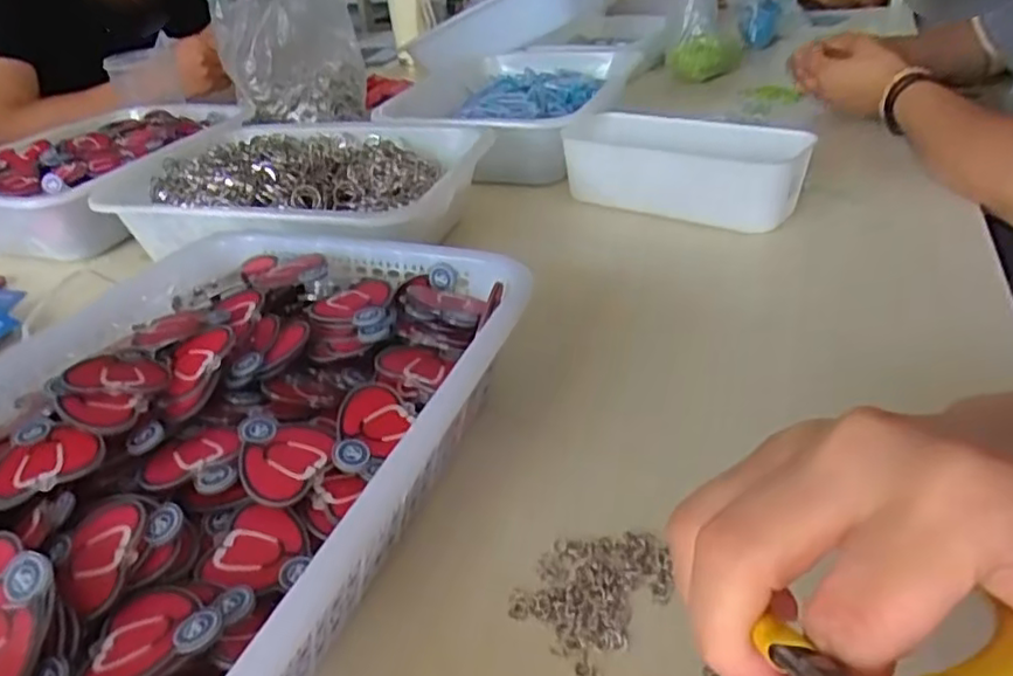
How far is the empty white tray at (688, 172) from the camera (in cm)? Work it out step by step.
Edge pixels: (564, 157), (805, 180)
Physical size ≈ 22.7 cm
Size in pixels = √((805 - 564)² + (180 - 157)²) = 242 px
Focal length ≈ 720 px
Depth = focal length · physical size / size in pixels = 720 · 22.7 / 242 = 67.5 cm
